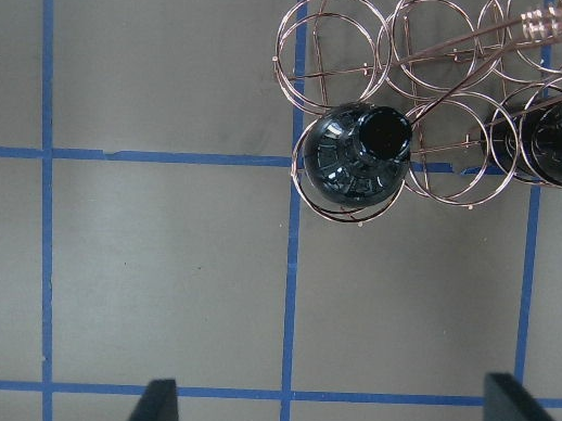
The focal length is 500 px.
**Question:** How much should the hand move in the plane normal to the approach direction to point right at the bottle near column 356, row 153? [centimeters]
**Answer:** It's 2.0cm right and 7.4cm up in the gripper's frame.

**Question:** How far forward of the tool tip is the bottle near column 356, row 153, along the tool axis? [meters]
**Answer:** That'd be 0.094m.

